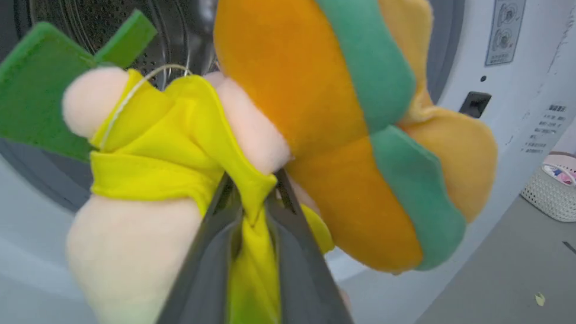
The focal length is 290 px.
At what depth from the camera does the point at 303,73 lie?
0.087 m

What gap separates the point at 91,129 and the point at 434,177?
0.380 ft

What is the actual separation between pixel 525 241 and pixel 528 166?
81.4cm

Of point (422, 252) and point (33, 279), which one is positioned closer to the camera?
point (422, 252)

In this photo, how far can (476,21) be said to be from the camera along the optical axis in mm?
212

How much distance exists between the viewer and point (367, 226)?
0.113m

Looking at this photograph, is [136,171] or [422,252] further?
[422,252]

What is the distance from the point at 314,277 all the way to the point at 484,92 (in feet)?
0.838

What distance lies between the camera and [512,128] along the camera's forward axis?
0.848 feet

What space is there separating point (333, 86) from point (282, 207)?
0.130ft

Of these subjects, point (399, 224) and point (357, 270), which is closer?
point (399, 224)

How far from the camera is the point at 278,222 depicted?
0.080 meters

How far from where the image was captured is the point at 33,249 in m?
0.233

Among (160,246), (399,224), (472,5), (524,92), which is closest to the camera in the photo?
(160,246)

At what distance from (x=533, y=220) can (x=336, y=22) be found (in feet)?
4.077

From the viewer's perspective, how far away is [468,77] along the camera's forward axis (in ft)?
0.782

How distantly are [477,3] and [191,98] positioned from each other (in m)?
0.216

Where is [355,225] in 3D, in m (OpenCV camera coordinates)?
(0.025, 0.025, 0.114)

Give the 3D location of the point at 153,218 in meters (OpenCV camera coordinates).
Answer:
(-0.044, 0.018, 0.090)

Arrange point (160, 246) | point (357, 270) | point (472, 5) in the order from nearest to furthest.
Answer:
point (160, 246)
point (472, 5)
point (357, 270)

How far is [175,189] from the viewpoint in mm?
94

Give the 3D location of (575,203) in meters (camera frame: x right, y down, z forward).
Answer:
(0.929, 0.135, 0.987)

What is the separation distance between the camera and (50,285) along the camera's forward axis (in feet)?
0.796
